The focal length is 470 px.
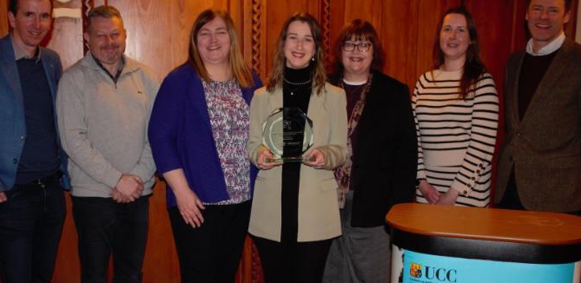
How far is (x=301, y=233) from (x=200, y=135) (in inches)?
22.2

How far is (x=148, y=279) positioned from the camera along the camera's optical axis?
275 centimetres

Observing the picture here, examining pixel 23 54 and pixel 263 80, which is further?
pixel 263 80

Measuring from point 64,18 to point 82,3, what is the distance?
127 millimetres

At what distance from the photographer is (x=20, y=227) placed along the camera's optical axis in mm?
1983

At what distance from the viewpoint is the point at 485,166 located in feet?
7.18

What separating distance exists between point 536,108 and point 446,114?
41 centimetres

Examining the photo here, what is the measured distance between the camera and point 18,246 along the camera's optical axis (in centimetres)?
198

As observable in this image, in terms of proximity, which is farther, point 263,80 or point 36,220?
point 263,80

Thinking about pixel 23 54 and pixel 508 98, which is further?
pixel 508 98

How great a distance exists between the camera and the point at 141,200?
7.14 ft

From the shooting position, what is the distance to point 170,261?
109 inches

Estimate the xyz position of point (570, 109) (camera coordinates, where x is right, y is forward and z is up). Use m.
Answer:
(1.29, 2.23, 0.15)

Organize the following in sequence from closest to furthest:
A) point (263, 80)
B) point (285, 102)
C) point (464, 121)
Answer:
1. point (285, 102)
2. point (464, 121)
3. point (263, 80)

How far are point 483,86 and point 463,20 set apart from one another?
32cm

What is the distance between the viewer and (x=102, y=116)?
202cm

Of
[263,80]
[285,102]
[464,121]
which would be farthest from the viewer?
[263,80]

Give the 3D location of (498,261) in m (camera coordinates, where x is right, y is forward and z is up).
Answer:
(0.60, 1.39, -0.35)

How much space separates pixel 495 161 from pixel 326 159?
1.94m

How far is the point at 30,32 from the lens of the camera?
1964mm

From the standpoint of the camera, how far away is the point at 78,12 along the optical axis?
8.13 feet

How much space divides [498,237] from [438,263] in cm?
19

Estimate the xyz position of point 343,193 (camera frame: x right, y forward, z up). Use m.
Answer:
(0.23, 2.07, -0.23)
